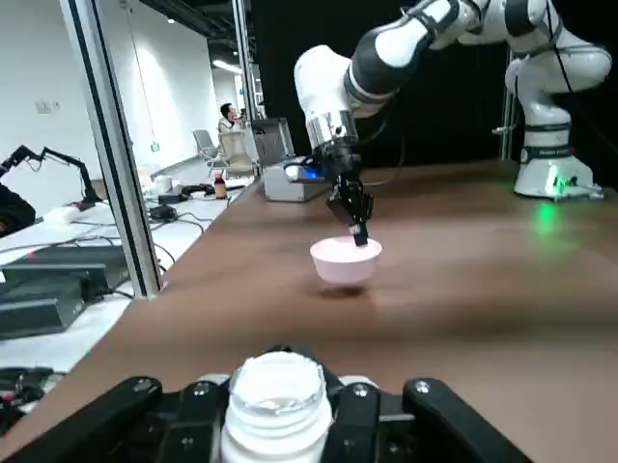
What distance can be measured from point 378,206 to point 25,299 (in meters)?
0.880

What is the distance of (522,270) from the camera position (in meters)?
0.670

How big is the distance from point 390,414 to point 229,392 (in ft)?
0.149

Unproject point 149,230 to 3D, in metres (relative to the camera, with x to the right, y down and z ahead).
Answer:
(-0.290, -0.012, 0.670)

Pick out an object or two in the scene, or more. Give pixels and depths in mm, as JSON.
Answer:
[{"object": "tiny white roundish vitamin box", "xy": [276, 411], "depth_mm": 95}]

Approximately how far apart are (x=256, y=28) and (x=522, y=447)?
68.26 inches

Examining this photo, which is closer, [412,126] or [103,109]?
[103,109]

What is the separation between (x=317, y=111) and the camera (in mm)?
733

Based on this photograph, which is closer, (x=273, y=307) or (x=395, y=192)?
(x=273, y=307)

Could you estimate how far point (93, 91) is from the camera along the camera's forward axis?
51.5 centimetres

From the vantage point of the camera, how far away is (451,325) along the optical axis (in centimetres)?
53.4

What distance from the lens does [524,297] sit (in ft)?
1.923

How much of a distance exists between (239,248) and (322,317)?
38.9 cm

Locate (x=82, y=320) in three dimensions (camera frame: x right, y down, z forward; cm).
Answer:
(-39.8, 14.7, 64.9)

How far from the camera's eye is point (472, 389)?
16.38 inches

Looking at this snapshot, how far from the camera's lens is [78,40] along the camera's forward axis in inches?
18.65

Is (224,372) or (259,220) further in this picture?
(259,220)

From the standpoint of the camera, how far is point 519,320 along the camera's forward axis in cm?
52.9
